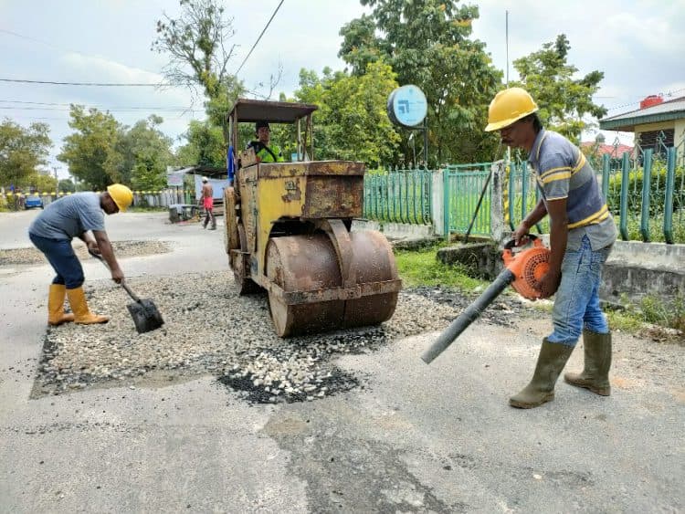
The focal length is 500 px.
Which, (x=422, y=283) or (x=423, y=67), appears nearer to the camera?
(x=422, y=283)

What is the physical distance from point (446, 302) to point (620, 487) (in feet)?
11.7

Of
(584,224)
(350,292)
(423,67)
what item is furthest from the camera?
(423,67)

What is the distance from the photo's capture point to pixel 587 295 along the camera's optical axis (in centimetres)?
300

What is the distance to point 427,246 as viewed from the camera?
29.9 feet

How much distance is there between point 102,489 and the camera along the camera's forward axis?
2.42 meters

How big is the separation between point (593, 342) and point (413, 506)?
1.75 metres

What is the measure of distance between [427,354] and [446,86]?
22489 millimetres

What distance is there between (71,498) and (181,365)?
1.71m

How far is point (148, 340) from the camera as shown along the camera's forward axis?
471cm

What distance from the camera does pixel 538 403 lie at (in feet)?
10.2

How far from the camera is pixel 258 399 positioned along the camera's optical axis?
11.1ft

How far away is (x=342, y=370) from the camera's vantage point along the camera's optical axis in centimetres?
385

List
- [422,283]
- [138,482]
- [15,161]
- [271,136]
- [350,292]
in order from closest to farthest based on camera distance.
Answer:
1. [138,482]
2. [350,292]
3. [422,283]
4. [271,136]
5. [15,161]

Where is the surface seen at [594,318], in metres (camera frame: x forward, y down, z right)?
(3.21, 0.39, 1.62)

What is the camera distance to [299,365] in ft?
12.9

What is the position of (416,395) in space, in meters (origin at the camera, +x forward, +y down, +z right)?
(3.38, 0.94, 0.50)

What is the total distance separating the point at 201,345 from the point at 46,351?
4.60 ft

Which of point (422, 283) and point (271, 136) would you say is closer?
point (422, 283)

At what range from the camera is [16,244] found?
44.7ft

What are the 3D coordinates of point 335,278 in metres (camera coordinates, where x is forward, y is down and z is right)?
(4.30, 0.19, -0.06)

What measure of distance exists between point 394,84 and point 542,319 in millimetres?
13796

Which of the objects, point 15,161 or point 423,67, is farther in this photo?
point 15,161
